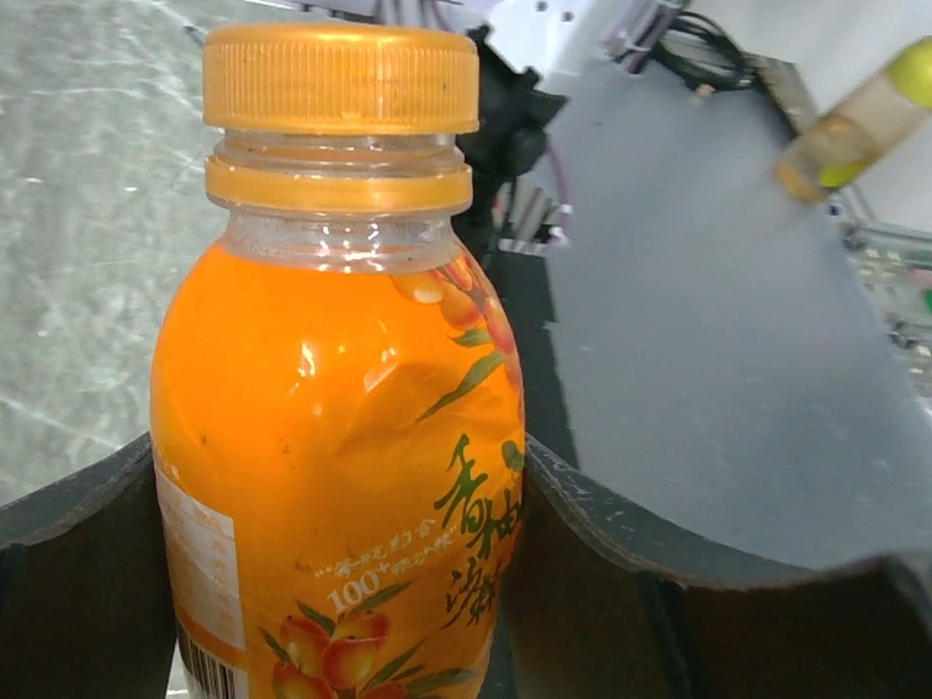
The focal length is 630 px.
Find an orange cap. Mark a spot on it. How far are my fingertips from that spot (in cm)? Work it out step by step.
Where the fingertips would meet: pixel (349, 427), depth ≈ 14.9 cm
Orange cap: pixel (340, 79), depth ≈ 7.4 cm
Forward = object depth − fingertip depth = 7.4 − 14.9 = -7.5 cm
Right of the fingertips ≈ 0.2 cm
Down from the fingertips ≈ -5.0 cm
Straight-line distance = √(forward² + right² + down²) = √((-7.5)² + 0.2² + (-5.0)²) = 9.0 cm
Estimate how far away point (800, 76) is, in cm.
84.6
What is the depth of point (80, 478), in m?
0.099
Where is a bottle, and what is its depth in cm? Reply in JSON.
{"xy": [337, 379], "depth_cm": 8.1}
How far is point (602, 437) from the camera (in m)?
0.476
